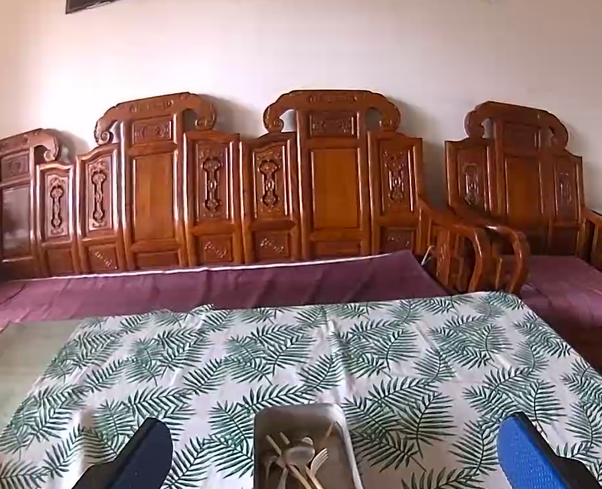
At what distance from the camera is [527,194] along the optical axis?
60.60 inches

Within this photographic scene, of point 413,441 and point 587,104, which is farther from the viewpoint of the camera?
point 587,104

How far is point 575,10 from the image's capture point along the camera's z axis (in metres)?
1.383

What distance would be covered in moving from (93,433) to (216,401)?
8.37 inches

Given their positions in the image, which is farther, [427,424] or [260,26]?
[260,26]

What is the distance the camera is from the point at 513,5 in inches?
54.99

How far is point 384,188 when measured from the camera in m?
1.540

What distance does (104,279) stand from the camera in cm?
143.0

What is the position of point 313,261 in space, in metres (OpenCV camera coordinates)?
(0.046, 0.062, 1.510)

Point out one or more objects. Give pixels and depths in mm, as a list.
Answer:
- carved wooden sofa (217, 199): 1530 mm
- table (403, 371): 670 mm
- armchair (554, 225): 1543 mm

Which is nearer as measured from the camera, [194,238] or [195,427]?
[195,427]

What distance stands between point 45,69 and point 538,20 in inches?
85.53

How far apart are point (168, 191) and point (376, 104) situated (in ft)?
2.843

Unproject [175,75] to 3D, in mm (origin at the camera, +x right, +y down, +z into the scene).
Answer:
(-505, -688, 1479)

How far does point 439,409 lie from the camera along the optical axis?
0.567 metres

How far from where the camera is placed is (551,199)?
1540mm

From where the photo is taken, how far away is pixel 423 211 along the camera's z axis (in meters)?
1.476

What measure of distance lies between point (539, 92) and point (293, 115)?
42.94 inches
